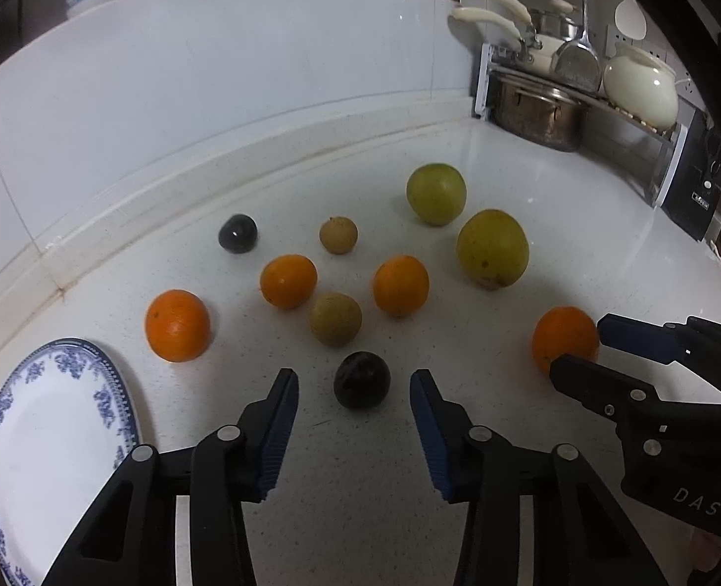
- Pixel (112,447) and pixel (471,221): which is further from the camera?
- pixel (471,221)
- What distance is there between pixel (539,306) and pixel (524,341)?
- It comes to 3.6 cm.
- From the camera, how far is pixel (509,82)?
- Somewhere near 39.4 cm.
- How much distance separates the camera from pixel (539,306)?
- Depth: 18.0 cm.
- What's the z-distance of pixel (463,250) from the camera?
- Roughly 17.8 cm from the viewpoint.
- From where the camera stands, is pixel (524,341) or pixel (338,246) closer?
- Looks like pixel (524,341).
